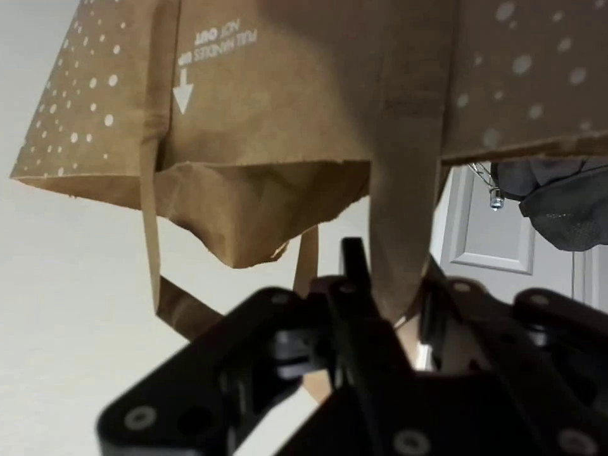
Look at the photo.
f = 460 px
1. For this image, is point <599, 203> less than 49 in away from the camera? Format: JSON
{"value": true}
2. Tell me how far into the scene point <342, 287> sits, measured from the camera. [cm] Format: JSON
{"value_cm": 12.9}
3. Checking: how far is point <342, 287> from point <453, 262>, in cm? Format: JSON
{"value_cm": 148.6}
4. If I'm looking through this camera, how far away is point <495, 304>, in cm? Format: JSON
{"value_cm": 12.1}
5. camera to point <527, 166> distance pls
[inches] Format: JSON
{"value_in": 24.5}
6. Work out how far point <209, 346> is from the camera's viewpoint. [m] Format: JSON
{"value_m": 0.102}
